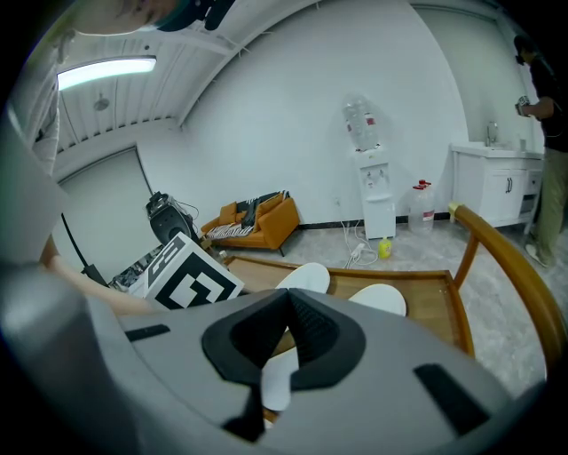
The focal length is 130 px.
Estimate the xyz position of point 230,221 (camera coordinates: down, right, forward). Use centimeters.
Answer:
(-6.3, -100.2, 222.9)

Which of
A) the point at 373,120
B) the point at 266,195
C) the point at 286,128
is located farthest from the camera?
the point at 266,195

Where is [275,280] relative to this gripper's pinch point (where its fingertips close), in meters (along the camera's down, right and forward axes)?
(0.092, -0.025, 0.232)

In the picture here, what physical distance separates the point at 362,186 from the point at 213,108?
2.46 m

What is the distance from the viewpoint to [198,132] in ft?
6.42

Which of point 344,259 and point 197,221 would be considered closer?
point 344,259

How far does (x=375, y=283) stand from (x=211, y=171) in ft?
9.36

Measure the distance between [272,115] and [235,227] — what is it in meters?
1.55

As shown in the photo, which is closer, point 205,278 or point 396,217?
point 205,278

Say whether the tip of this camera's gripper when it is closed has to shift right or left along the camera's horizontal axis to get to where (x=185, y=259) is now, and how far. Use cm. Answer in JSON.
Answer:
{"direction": "left", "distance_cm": 7.5}

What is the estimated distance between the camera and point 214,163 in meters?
2.14

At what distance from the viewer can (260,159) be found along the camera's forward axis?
67.10 inches

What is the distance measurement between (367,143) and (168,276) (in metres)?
1.35

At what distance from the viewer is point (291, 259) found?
4.756ft

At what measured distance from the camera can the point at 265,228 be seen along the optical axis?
4.505ft

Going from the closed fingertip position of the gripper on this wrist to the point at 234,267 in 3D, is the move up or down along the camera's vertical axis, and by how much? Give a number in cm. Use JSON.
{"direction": "down", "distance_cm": 9.7}

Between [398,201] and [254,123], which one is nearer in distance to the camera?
[398,201]

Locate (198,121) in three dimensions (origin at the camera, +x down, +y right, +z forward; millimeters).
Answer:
(-1914, -1647, 1827)

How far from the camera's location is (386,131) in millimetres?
911

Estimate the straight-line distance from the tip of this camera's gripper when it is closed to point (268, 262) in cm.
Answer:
30.4

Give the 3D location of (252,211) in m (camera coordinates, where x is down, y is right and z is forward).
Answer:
(-0.205, -0.507, 1.883)

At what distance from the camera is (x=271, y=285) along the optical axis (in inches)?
12.83

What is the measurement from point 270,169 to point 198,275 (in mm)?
1813

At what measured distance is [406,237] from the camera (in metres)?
1.06

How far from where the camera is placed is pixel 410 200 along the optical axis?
102.8cm

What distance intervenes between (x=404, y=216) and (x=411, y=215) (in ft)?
0.48

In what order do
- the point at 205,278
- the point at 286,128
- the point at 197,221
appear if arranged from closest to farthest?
the point at 205,278, the point at 286,128, the point at 197,221
